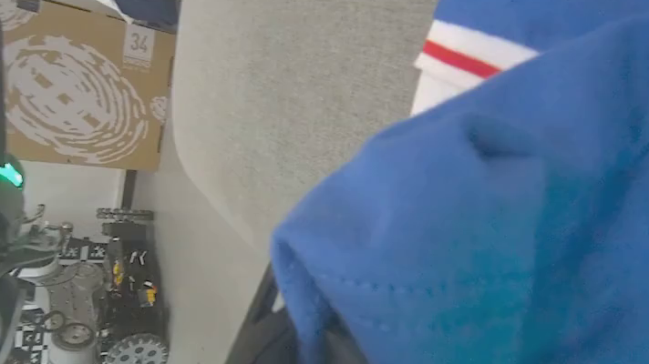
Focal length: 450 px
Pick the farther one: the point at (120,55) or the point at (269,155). the point at (120,55)
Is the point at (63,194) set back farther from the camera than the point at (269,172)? yes
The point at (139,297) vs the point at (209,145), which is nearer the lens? the point at (209,145)
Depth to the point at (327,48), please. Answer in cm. approx. 23.9 centimetres
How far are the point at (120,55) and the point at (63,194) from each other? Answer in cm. approx. 65.2 centimetres
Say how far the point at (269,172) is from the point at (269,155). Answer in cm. approx. 1.2 centimetres
